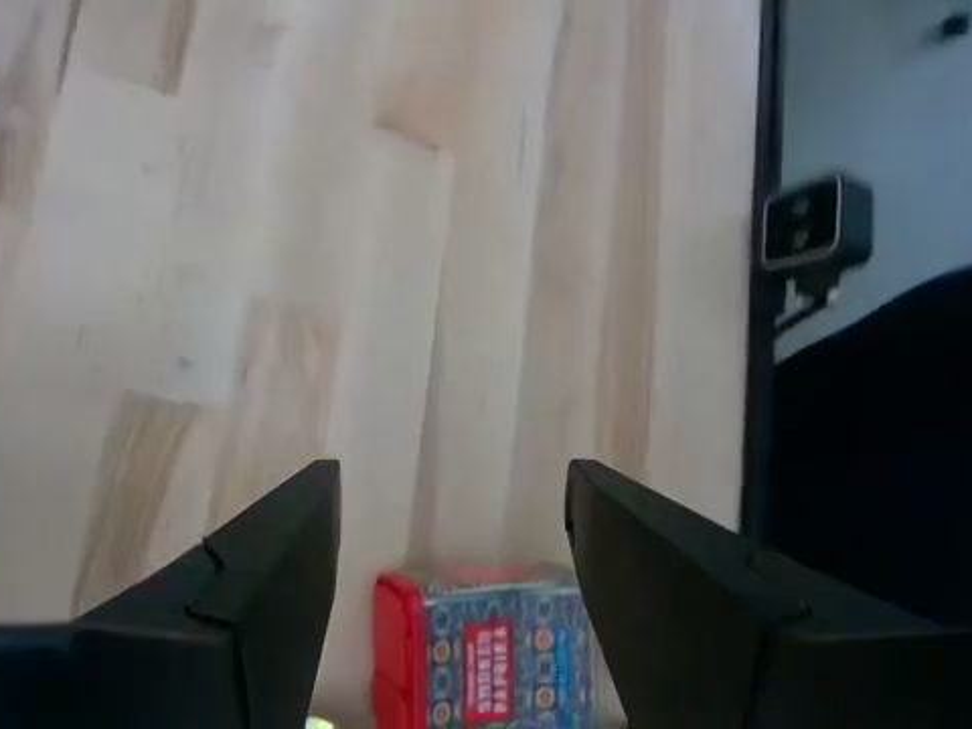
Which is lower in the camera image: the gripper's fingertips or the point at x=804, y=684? the point at x=804, y=684
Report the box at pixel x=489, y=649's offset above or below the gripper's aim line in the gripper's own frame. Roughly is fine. down 132 millimeters
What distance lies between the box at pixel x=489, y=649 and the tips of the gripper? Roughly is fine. 170 millimeters
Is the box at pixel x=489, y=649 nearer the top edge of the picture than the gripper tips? no
